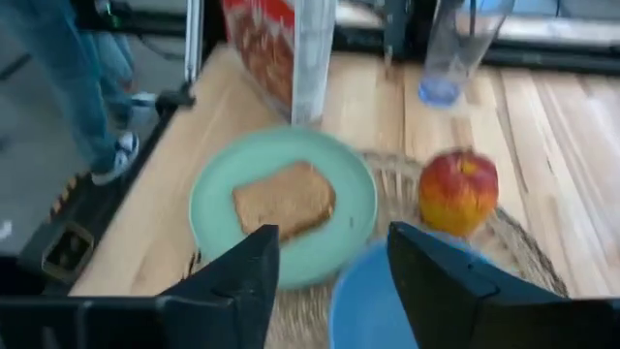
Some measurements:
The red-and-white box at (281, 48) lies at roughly 14 in from the camera.
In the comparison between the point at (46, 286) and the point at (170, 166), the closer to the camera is the point at (46, 286).
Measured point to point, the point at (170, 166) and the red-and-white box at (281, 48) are 8 in apart.
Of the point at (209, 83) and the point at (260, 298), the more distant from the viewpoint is the point at (209, 83).
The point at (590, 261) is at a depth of 13 in.
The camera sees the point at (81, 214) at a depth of 13 in.
